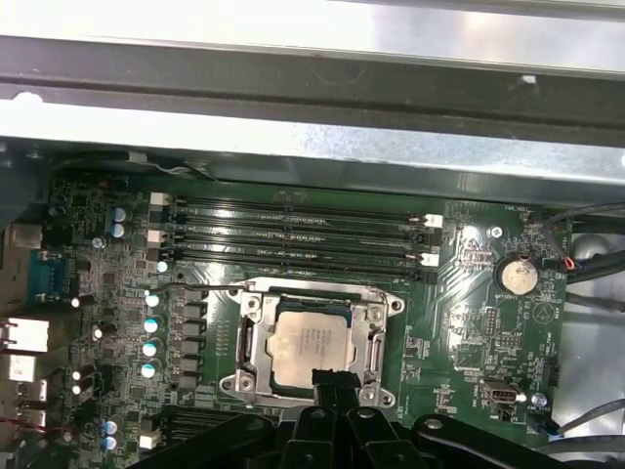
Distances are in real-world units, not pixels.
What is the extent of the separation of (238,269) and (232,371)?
0.202 feet

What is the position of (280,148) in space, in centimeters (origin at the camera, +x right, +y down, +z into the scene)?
(-0.6, -1.7, 7.4)

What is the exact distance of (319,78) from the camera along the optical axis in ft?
0.236

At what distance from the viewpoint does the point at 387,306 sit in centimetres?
22.2

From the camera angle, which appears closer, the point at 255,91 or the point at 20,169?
the point at 255,91

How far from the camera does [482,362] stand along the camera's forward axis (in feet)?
0.739

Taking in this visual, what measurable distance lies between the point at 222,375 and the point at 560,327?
0.660 feet

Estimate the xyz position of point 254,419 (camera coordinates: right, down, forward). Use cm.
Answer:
(-1.7, 5.2, 11.1)

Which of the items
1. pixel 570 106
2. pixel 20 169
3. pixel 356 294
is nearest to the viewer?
pixel 570 106

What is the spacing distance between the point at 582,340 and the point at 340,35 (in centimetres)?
24.4

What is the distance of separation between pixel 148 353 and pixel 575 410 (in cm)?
26.3

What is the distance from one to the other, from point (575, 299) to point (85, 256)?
298mm

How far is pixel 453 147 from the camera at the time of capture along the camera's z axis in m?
0.073

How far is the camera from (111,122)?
0.074 m

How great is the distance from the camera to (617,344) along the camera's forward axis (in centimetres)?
23.7

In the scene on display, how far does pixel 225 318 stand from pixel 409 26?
8.39 inches

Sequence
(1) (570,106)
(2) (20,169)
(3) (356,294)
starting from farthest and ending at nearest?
(3) (356,294) → (2) (20,169) → (1) (570,106)

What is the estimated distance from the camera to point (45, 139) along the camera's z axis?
0.076 meters

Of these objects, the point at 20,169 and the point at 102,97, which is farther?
the point at 20,169

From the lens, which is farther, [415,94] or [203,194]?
[203,194]

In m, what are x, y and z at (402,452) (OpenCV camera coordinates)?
(0.021, 0.050, 0.090)

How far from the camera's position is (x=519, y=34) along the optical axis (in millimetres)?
237

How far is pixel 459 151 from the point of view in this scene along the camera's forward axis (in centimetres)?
7.3
